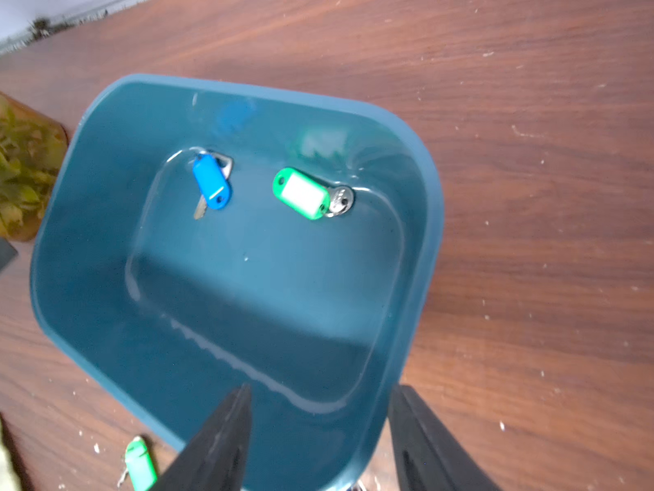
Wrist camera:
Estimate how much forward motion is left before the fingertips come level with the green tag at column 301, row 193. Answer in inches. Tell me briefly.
About 5 inches, forward only.
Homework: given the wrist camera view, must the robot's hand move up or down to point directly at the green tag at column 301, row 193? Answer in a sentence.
Shift up, then it points at the green tag at column 301, row 193.
